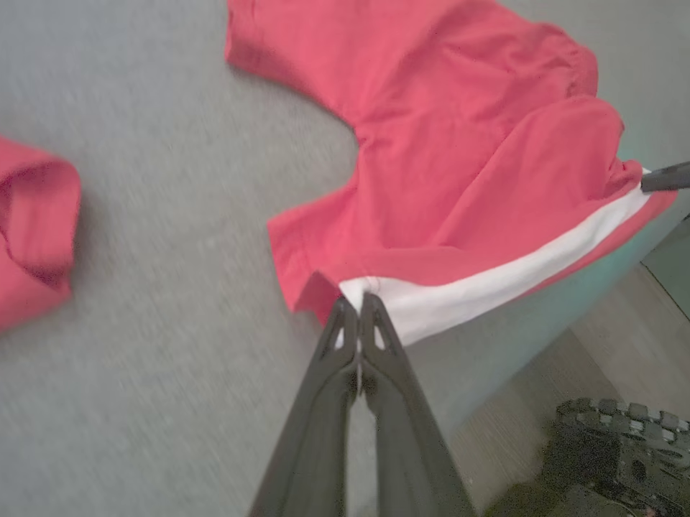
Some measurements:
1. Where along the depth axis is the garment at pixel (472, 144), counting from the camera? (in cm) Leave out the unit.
24.2
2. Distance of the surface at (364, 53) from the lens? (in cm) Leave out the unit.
25.0
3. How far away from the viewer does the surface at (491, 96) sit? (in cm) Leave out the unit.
25.9
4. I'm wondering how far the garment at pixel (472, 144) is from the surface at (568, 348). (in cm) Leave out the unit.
56.5
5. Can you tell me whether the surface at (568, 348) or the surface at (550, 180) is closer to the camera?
surface at (550, 180)
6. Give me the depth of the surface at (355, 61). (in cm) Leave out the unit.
24.6
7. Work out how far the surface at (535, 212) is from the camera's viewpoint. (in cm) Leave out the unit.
23.4
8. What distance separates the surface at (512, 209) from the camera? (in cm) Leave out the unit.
22.8
